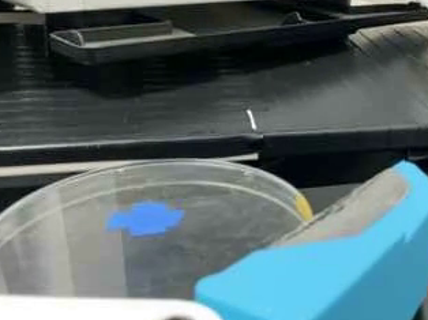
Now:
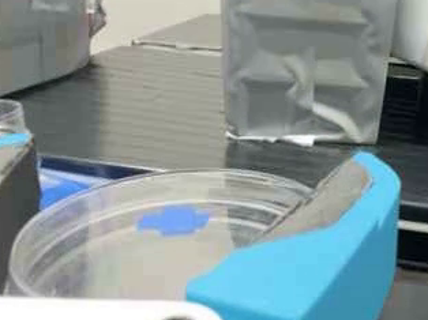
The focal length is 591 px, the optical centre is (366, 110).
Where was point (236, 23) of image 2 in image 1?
out of view
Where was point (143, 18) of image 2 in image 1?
out of view
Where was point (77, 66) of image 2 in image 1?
out of view
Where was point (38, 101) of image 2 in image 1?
out of view
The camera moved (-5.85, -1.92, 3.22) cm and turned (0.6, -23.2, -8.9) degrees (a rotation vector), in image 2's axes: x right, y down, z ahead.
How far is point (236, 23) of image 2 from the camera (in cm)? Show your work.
Match in image 1: out of view, so can't triangulate
Depth by eye ≈ 31.8 cm
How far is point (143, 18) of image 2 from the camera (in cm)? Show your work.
Match in image 1: out of view, so can't triangulate
Depth by eye ≈ 120.4 cm
